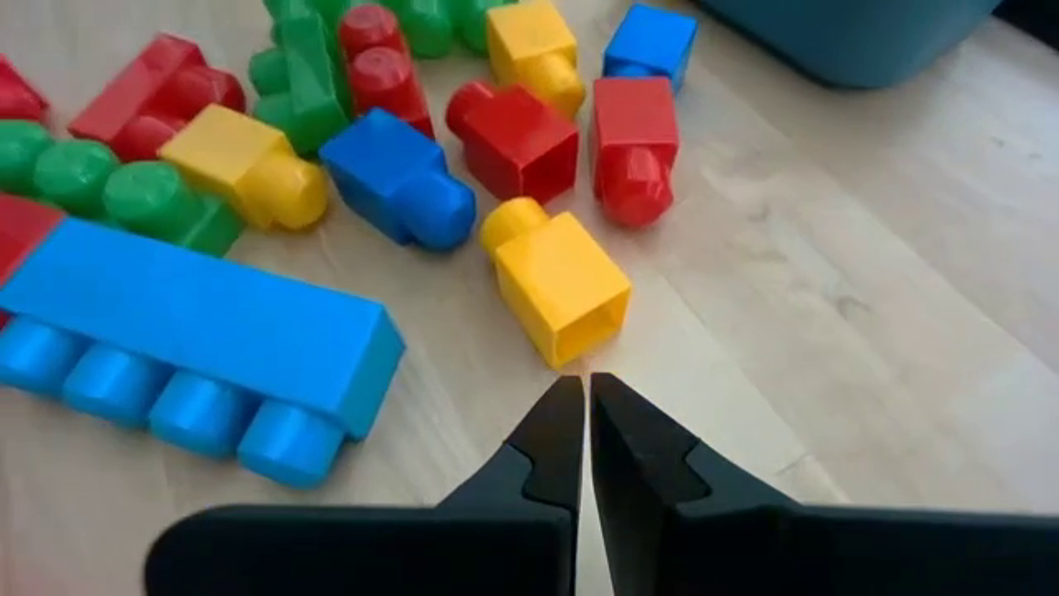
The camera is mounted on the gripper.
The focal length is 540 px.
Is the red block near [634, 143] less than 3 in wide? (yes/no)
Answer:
yes
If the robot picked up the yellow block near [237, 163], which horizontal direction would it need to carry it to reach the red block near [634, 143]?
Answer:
right
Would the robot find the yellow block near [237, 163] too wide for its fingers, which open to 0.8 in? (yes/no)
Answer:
yes
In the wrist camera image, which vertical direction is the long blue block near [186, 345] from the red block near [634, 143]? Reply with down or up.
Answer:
down
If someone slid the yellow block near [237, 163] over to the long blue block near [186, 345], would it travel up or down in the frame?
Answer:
down
